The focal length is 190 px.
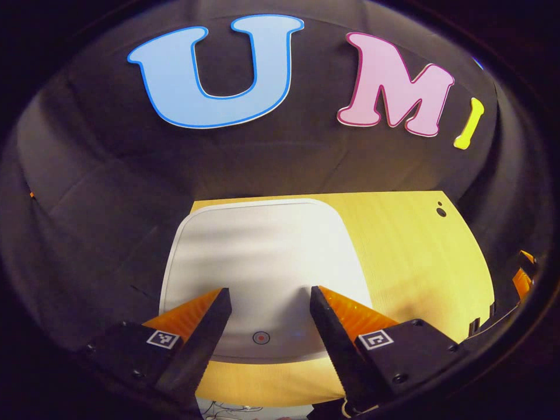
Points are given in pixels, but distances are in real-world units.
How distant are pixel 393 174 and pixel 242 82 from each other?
1.846ft

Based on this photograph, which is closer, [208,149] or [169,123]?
[169,123]

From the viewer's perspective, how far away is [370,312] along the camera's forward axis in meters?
0.096

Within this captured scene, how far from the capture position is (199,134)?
0.369 m

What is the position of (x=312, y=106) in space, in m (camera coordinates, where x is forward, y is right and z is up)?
(0.337, 0.072, 0.250)

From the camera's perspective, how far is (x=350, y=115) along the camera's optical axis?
0.354 metres

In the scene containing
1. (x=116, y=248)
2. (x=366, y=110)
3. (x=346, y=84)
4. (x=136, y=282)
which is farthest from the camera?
(x=136, y=282)

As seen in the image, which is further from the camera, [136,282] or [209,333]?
[136,282]

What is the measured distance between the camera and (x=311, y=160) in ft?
1.595

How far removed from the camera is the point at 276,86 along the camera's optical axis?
28.8cm

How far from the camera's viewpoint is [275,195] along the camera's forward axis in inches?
24.68

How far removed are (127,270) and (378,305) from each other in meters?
0.896

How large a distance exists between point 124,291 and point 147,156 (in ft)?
2.045

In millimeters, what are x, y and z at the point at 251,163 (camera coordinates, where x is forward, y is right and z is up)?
(477, -74, 140)

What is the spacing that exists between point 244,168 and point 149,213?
0.438 meters

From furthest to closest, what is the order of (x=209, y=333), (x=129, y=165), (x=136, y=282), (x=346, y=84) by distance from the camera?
(x=136, y=282), (x=129, y=165), (x=346, y=84), (x=209, y=333)

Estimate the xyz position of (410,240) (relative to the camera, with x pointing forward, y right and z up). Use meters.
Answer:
(0.519, 0.446, -0.112)

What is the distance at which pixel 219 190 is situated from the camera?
1.863ft

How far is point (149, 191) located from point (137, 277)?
442mm

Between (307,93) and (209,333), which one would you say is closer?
(209,333)

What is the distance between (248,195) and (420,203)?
0.707 meters

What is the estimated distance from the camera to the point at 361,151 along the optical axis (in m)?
0.460

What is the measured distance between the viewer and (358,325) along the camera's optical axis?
0.274ft
